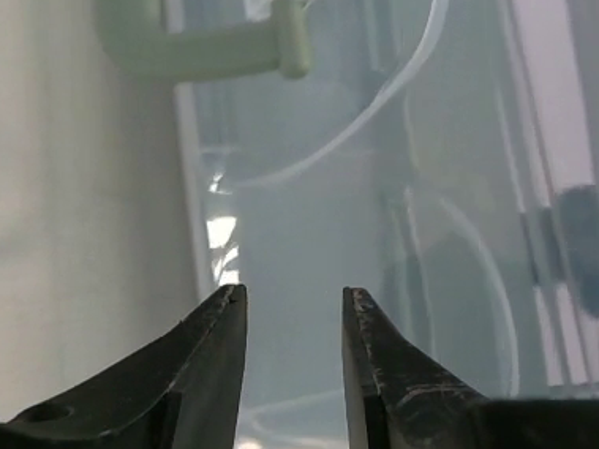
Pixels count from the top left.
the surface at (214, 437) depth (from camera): 108 millimeters
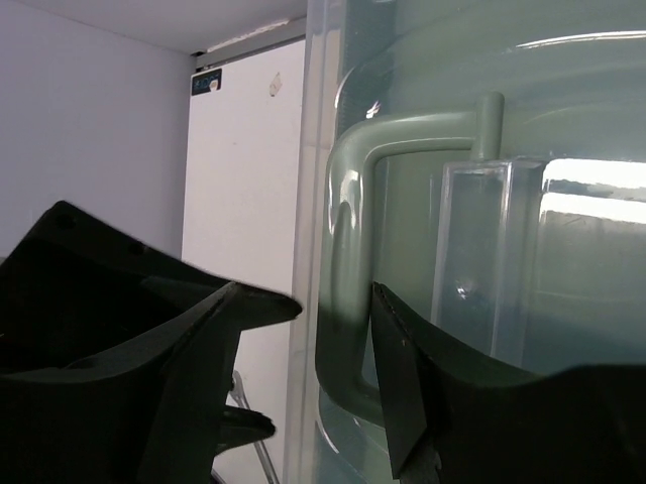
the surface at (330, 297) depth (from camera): 137 millimeters
